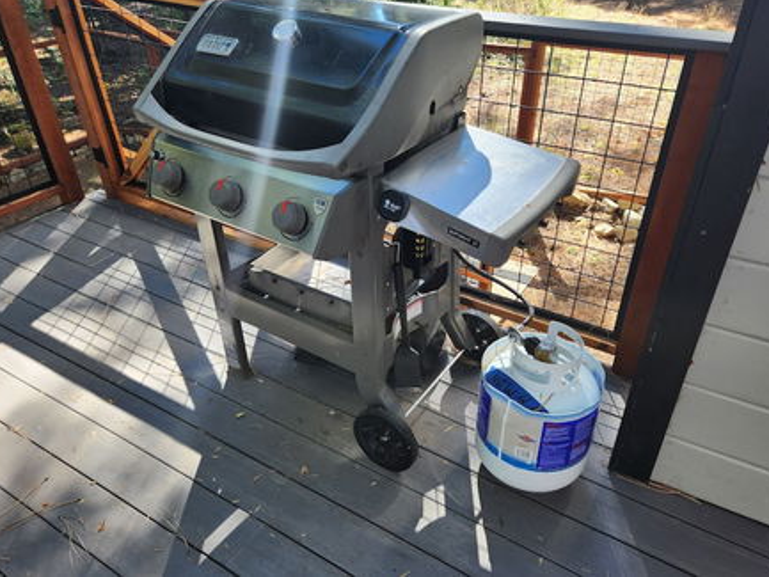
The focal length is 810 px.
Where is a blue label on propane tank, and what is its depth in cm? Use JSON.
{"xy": [531, 434], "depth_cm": 202.4}
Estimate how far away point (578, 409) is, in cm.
202.7
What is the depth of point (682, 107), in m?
2.126
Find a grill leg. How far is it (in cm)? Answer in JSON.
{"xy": [372, 318], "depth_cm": 207.3}
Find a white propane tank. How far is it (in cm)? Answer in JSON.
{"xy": [539, 411], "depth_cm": 200.3}
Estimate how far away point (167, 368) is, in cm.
262.2
